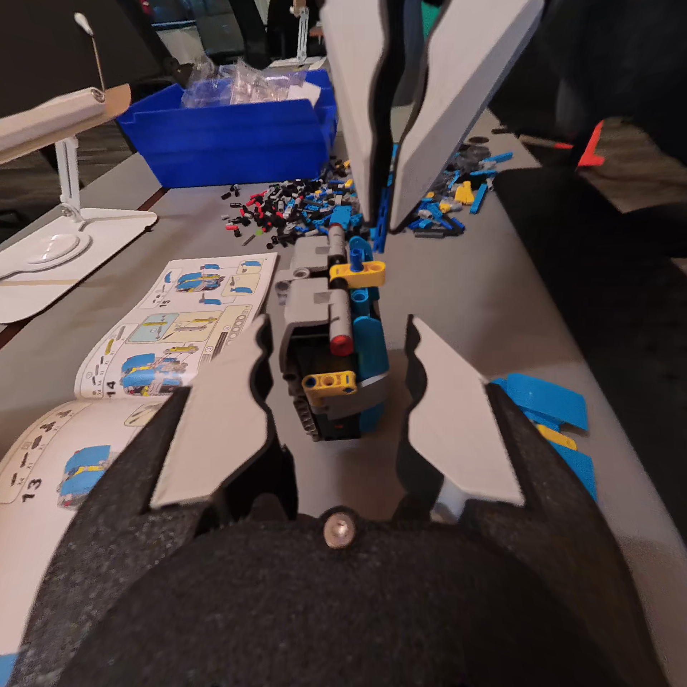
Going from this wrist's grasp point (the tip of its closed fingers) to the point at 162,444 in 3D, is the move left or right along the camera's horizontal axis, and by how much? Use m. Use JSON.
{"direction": "left", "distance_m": 0.045}

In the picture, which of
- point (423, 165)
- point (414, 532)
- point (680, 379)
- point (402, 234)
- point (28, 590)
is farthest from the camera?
point (402, 234)

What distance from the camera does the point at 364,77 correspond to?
0.09 meters

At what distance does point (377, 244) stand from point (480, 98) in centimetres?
5.2

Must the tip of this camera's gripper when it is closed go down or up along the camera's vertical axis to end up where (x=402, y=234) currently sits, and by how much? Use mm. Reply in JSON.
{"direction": "up", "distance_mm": 112}

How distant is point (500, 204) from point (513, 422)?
0.38 metres

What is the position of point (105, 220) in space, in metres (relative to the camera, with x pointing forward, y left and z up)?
(0.415, 0.343, 0.177)

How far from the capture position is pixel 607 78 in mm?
137

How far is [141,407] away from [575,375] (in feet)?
1.00

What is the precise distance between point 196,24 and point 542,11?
5910 mm

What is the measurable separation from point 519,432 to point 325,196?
0.41 m

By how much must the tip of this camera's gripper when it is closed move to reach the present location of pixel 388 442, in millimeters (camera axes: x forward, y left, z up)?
(33, -29, -78)

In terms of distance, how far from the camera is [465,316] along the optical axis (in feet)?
0.81

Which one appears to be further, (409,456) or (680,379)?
(680,379)

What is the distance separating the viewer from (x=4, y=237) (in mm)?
1750

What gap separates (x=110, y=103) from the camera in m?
0.32

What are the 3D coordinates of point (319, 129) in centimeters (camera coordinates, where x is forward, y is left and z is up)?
(39.4, 3.3, 29.2)

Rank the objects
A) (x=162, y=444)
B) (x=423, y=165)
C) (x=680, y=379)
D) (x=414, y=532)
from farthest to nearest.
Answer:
(x=680, y=379) → (x=423, y=165) → (x=162, y=444) → (x=414, y=532)

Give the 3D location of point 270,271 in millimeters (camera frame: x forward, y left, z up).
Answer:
(305, 77, 76)

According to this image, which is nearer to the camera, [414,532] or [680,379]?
[414,532]

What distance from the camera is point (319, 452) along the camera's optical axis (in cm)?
18.5

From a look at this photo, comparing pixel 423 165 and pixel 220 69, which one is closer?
pixel 423 165

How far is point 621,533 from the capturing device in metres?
0.15

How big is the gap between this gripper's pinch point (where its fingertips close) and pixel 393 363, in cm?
8.6

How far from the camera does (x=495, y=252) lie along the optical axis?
0.30 meters

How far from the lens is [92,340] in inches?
10.51

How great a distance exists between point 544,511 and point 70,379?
0.32 metres
